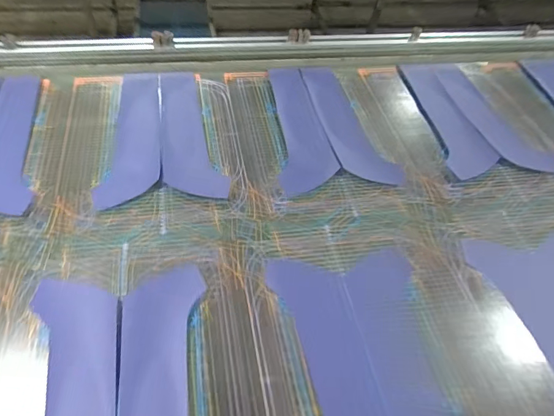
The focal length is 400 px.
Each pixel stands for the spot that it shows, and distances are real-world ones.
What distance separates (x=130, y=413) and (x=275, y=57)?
38.69 inches

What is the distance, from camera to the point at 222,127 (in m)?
0.98

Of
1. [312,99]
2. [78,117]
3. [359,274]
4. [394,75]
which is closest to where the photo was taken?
[359,274]

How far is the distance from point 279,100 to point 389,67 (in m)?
0.39

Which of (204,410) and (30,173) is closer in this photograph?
(204,410)

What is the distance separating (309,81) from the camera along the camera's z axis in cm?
113.9

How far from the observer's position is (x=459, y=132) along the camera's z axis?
3.581 feet

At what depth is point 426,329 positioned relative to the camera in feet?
2.34

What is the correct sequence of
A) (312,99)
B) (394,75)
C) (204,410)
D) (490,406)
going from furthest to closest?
(394,75), (312,99), (490,406), (204,410)

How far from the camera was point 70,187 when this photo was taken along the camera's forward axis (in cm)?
80.7

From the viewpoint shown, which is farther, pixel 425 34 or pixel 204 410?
pixel 425 34

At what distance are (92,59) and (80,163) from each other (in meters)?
0.41

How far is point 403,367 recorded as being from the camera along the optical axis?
0.67 metres

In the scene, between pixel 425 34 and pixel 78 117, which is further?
pixel 425 34

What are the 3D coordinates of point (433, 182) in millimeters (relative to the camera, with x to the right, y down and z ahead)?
(354, -58, 947)

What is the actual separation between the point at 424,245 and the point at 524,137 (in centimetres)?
52.3

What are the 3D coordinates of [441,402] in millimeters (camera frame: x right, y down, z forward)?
(251, 299, 640)

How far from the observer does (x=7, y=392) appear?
553mm

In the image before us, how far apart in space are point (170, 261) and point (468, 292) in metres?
0.55

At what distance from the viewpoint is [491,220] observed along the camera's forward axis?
0.89 meters

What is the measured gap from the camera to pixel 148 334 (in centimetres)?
59.4

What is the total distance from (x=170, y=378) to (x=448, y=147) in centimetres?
84.0

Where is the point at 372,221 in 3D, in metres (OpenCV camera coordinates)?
(0.195, 0.028, 0.849)
